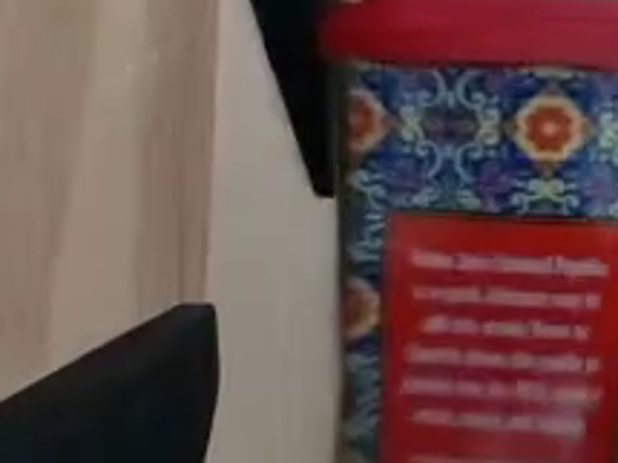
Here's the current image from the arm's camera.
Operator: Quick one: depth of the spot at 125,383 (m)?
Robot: about 0.083 m
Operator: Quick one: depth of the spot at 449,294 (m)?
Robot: about 0.110 m
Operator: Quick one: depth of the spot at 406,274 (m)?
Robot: about 0.111 m
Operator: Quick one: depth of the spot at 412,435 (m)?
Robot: about 0.115 m
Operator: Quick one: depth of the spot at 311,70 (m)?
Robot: about 0.123 m
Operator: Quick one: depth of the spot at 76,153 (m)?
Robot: about 0.317 m
